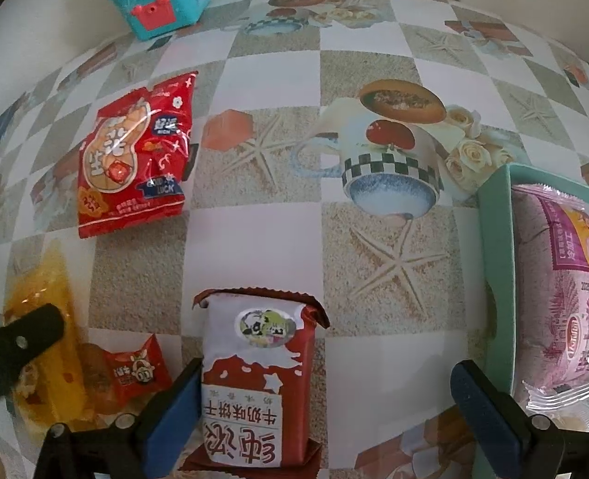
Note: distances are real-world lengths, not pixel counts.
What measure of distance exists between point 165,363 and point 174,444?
0.174ft

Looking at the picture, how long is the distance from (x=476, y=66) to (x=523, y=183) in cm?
13.5

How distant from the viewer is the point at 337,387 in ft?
0.35

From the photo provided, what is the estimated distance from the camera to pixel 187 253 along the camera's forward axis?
131 millimetres

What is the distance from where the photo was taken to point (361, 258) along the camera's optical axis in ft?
0.40

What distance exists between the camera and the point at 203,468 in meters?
0.08

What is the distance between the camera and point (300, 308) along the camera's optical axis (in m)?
0.09

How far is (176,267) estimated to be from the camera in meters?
0.13

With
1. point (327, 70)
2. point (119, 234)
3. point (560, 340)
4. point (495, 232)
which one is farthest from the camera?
point (327, 70)

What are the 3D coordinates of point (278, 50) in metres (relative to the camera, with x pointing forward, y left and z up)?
(0.174, 0.016, 0.138)

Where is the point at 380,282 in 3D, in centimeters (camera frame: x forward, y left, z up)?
(11.8, -3.7, -1.8)

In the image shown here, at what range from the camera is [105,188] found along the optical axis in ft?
0.38

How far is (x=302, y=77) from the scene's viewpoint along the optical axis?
16.1 cm

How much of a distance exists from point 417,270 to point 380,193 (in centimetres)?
4.1

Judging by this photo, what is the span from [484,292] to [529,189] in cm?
5.4

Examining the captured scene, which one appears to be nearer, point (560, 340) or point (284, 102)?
point (560, 340)

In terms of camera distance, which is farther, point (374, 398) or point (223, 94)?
point (223, 94)

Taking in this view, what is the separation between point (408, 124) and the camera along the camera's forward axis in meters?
0.14

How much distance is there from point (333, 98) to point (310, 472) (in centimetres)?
18.3

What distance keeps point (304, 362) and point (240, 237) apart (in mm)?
65

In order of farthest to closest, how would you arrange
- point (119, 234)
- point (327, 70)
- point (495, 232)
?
point (327, 70), point (119, 234), point (495, 232)

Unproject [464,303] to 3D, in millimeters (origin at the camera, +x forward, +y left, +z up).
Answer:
(112, -78, -28)

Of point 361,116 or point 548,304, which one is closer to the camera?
point 548,304
